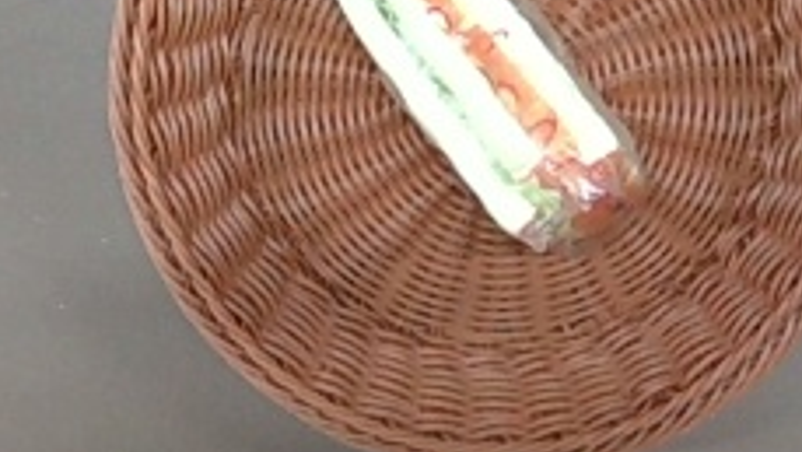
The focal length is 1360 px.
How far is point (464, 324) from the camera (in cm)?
57.2
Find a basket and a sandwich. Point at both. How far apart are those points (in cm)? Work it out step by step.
Basket: pixel (225, 271), depth ≈ 53.9 cm
Sandwich: pixel (474, 71), depth ≈ 46.1 cm
Offset in the image plane ≈ 11.7 cm
Depth offset = 53.9 - 46.1 = 7.8 cm
Distance = sqrt(offset in the image plane^2 + depth offset^2) = sqrt(11.7^2 + 7.8^2) = 14.1 cm
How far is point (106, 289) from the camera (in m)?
0.585
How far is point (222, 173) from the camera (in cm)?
54.6
